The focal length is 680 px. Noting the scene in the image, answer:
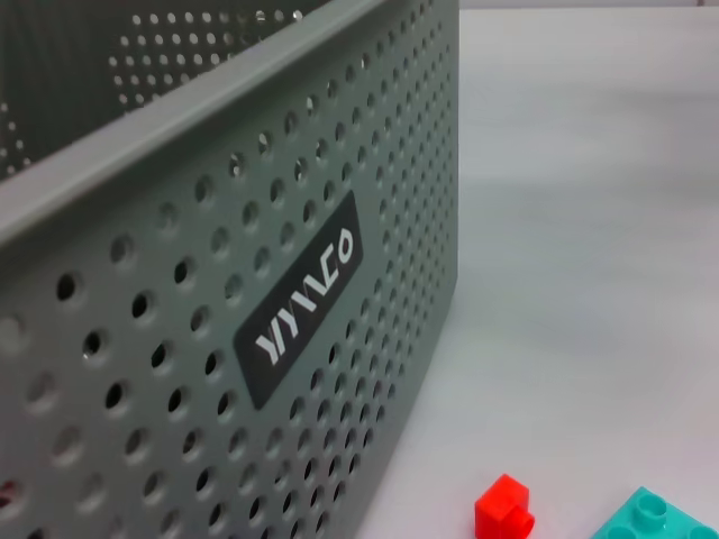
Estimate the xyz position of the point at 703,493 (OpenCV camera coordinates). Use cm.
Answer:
(11.3, 7.1, 22.2)

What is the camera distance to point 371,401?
20.1cm

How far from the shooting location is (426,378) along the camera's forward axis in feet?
0.920

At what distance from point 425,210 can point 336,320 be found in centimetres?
8.1

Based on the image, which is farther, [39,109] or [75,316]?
[39,109]

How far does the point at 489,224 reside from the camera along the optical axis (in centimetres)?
38.0

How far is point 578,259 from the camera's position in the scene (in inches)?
13.40

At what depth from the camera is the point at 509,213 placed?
0.387 metres

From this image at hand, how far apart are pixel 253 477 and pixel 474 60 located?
55.6 centimetres

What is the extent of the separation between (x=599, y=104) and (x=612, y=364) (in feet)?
0.949

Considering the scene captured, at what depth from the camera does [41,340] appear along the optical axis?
0.092m

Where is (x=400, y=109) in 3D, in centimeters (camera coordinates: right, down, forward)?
(1.4, -4.8, 19.9)

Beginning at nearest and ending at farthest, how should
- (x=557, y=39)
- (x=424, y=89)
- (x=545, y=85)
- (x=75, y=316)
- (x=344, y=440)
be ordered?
(x=75, y=316) → (x=344, y=440) → (x=424, y=89) → (x=545, y=85) → (x=557, y=39)

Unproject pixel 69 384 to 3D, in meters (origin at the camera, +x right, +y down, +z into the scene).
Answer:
(-0.040, 0.016, 0.098)

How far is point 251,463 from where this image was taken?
0.144m

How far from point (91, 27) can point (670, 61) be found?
1.477 ft

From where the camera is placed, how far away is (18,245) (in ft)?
0.277

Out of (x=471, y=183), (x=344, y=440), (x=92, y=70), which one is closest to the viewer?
(x=344, y=440)

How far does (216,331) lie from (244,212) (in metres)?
0.023

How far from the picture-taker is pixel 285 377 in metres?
0.151

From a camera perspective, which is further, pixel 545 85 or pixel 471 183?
pixel 545 85

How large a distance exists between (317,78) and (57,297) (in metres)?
0.077

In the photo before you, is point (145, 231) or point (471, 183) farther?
point (471, 183)
